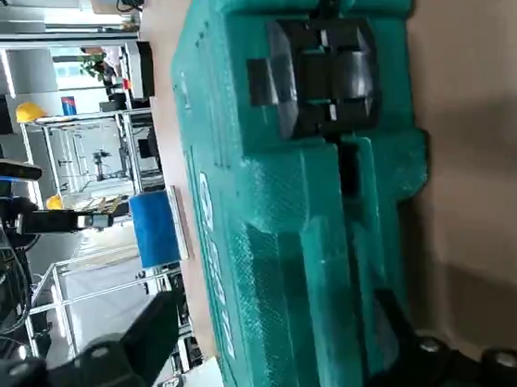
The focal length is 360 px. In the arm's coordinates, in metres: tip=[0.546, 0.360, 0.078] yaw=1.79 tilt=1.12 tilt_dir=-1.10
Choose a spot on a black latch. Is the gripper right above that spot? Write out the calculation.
Black latch: at (320, 74)
Going straight down, the gripper lands at: (289, 290)
Offset right in the image ≈ -0.005 m (measured in the arm's xy plane; from this camera angle, the point appears right of the landing spot)
Offset up in the image ≈ 0.091 m
Image right, in the arm's axes = (cos(yaw), sin(yaw)) = (cos(1.79), sin(1.79)) = (-0.217, 0.976)
Image up, in the arm's axes = (-sin(yaw), cos(yaw)) = (-0.976, -0.217)
Move = offset right × image right + offset up × image up = -0.005 × (-0.217, 0.976) + 0.091 × (-0.976, -0.217) = (-0.088, -0.025) m
Goal = tip + move = (0.546, 0.360) + (-0.088, -0.025) = (0.458, 0.335) m
Length of the move = √((-0.088)² + (-0.025)²) = 0.091 m
Lined up (within 0.02 m)? 0.091 ≥ 0.02, so no
